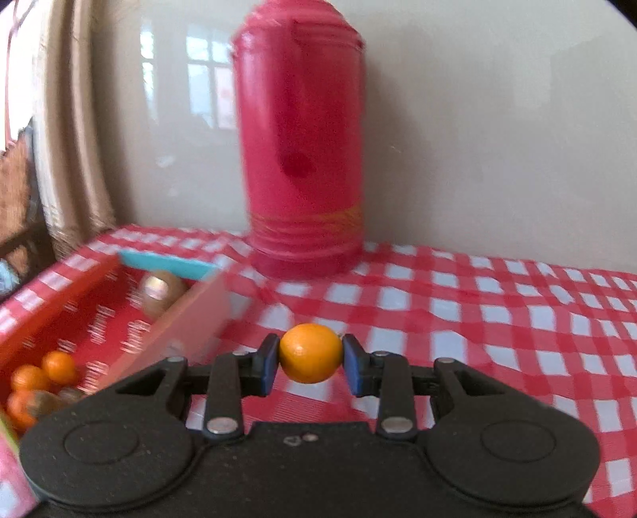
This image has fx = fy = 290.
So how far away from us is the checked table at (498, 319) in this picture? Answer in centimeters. 26.1 centimeters
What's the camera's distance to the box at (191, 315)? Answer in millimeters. 233 millimeters
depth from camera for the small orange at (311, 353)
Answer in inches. 4.8 inches
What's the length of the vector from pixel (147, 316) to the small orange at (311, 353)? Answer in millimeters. 231 millimeters
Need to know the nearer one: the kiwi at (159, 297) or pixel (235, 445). pixel (235, 445)
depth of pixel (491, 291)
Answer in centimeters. 30.6 centimeters
